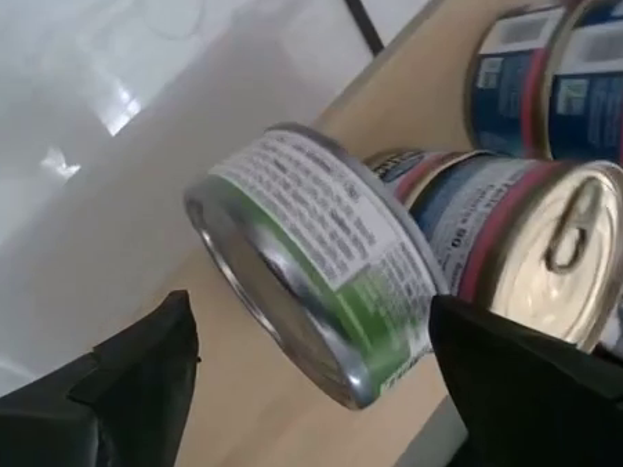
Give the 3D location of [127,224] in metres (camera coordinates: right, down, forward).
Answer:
(-0.122, -0.006, 0.287)

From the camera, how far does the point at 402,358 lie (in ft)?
0.384

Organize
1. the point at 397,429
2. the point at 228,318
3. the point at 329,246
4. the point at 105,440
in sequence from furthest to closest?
the point at 397,429 → the point at 228,318 → the point at 329,246 → the point at 105,440

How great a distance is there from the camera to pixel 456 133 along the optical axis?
214mm

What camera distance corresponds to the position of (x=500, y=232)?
0.131 metres

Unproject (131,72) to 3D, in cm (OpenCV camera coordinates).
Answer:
(-11.1, -10.0, 26.7)

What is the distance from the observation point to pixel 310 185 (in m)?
0.115

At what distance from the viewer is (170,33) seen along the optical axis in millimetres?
275

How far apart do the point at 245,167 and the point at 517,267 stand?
3.25 inches

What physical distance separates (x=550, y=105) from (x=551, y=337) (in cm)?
13.7

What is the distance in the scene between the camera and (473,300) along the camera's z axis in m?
0.132

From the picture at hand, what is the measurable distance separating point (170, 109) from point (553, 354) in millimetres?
268

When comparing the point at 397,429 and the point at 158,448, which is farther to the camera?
the point at 397,429

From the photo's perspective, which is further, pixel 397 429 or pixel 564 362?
pixel 397 429

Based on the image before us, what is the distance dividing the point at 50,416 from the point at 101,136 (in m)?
0.250

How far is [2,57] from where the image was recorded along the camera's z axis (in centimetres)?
22.6

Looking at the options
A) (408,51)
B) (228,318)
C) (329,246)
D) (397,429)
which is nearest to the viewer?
(329,246)

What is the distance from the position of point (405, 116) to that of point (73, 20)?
195 millimetres

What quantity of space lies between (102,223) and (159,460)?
0.748 feet

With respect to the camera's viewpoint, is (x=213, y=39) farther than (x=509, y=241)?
Yes

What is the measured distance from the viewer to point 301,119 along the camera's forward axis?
34.6 cm

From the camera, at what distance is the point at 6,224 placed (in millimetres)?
245

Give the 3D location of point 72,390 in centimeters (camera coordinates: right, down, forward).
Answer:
(-3.3, 2.2, 5.9)
